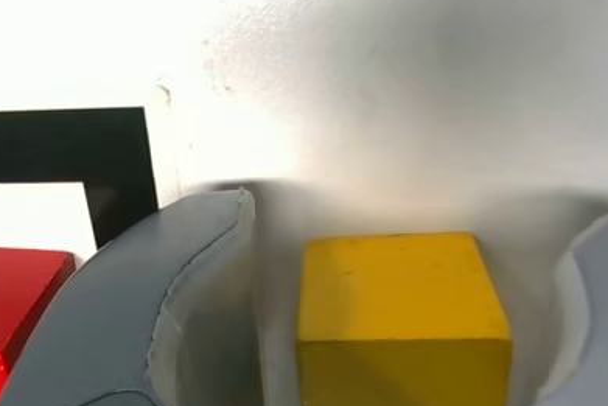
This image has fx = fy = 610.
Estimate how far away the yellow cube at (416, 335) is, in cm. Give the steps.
True size: about 3.9 cm
Edge pixels: (297, 341), (508, 332)
Apparent size = sqrt((508 - 297)^2 + (341 - 332)^2) = 211 px
Distance from the camera = focal length * true size / apparent size = 610 * 3.9 / 211 = 11.3 cm
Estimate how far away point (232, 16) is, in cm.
12.5
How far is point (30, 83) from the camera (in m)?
0.137
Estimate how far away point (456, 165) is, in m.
0.135
